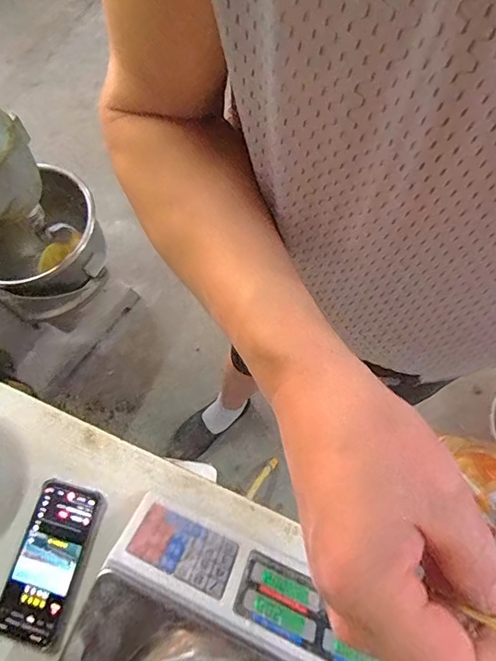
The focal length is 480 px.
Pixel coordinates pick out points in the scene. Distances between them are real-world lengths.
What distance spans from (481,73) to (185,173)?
0.540 feet

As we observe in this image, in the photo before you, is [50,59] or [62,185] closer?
[62,185]

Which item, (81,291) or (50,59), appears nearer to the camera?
(81,291)

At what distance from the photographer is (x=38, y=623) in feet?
1.93

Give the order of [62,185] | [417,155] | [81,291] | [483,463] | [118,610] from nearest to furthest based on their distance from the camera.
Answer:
[417,155], [483,463], [118,610], [81,291], [62,185]

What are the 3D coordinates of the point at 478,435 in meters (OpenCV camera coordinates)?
(0.684, 0.301, 1.535)

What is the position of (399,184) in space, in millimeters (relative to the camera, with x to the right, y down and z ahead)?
(73, -71, 231)

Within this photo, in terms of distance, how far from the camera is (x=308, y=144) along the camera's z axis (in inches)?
9.31

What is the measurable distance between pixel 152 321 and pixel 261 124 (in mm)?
1401

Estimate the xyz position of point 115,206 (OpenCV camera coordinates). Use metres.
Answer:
(-0.490, -0.462, 1.709)

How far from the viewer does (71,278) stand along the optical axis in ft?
4.00

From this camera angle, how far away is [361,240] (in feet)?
0.91

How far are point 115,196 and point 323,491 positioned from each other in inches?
66.71

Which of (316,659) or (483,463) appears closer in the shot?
(483,463)

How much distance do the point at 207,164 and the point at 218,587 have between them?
17.69 inches

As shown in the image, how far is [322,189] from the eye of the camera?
0.856 feet

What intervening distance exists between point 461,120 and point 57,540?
0.63 metres

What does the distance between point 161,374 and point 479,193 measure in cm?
144.3

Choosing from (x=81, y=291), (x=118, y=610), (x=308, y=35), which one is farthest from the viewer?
(x=81, y=291)

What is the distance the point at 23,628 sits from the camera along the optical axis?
0.59 m

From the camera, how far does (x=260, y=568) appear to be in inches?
22.76

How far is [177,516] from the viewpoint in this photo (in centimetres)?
59.4

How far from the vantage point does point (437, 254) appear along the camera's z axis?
271 millimetres
